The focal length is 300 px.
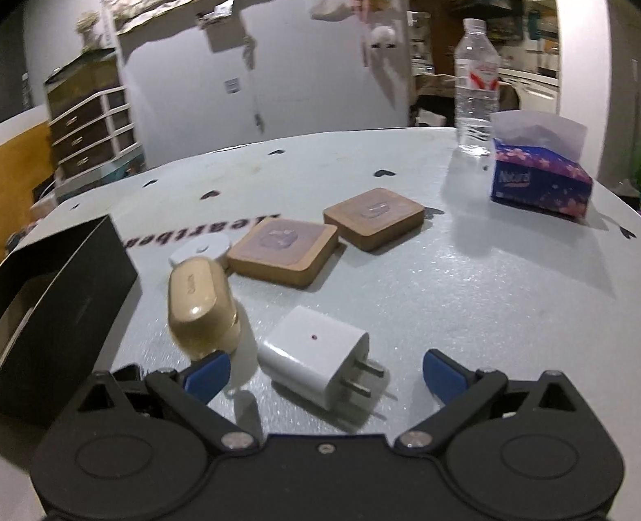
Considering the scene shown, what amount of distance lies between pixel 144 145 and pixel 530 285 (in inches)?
56.59

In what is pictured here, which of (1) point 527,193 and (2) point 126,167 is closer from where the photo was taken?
(1) point 527,193

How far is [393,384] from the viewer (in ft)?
0.483

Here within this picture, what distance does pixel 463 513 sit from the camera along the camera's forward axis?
32 mm

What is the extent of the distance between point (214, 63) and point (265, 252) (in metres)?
1.110

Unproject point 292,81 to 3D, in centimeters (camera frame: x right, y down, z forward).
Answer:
(-11.0, -68.3, 101.2)

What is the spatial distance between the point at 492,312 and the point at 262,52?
3.832ft

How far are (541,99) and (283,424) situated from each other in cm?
221.2

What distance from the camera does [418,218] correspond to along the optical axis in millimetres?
260

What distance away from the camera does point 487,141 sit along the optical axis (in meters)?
0.404

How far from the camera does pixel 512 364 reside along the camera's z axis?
0.141m

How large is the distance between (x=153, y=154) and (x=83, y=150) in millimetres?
341

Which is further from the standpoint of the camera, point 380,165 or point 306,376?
point 380,165

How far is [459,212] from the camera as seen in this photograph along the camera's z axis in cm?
28.0

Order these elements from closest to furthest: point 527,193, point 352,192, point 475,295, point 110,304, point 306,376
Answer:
point 306,376 → point 475,295 → point 110,304 → point 527,193 → point 352,192

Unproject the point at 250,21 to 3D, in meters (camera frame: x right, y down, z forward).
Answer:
(-0.268, -0.899, 0.852)

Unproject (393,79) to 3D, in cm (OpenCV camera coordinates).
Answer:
(27.3, -69.7, 99.5)

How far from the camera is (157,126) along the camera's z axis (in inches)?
42.76

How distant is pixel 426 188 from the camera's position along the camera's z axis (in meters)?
0.331

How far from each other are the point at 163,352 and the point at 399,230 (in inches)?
8.21

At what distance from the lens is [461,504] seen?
0.111 ft

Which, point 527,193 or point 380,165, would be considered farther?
point 380,165

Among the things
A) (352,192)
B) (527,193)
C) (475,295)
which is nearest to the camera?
(475,295)
